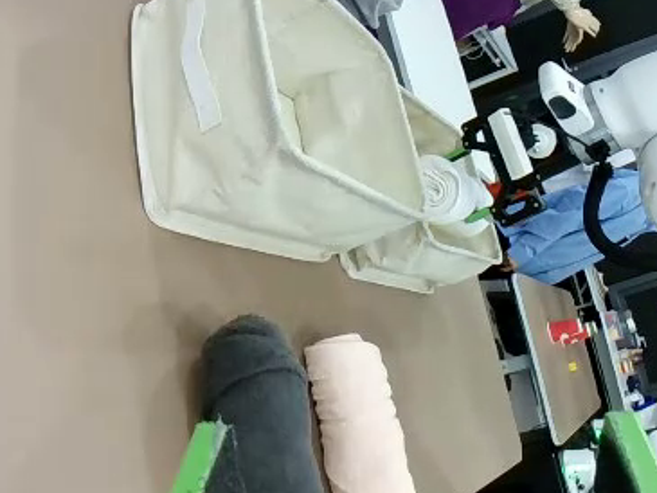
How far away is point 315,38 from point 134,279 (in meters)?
0.348

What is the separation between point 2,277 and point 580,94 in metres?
0.602

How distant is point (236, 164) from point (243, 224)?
3.45 inches

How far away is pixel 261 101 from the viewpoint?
0.458m

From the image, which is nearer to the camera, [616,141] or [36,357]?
[36,357]

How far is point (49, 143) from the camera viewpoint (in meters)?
0.431

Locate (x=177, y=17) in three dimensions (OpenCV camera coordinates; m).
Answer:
(-0.131, -0.192, 0.520)

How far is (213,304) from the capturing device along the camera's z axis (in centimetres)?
54.0

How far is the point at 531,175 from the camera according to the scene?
2.250 feet

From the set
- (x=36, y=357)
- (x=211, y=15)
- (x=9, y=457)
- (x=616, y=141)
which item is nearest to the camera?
(x=9, y=457)

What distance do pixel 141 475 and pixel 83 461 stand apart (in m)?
0.050

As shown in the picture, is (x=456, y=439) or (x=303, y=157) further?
(x=456, y=439)

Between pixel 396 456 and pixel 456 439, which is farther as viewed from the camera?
pixel 456 439

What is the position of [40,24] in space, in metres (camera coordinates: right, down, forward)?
(-0.225, -0.168, 0.451)

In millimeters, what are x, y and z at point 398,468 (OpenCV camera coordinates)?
(61, 204, 573)

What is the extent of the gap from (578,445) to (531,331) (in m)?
0.469

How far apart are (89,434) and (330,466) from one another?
0.261 metres

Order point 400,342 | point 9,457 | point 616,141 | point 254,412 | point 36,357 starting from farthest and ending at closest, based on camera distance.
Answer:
point 400,342 > point 616,141 > point 254,412 > point 36,357 > point 9,457

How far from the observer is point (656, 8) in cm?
361.2

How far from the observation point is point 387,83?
0.728 meters

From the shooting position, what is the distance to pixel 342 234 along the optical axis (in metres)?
0.635

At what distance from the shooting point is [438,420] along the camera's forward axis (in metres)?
0.862

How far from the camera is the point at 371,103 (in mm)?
733
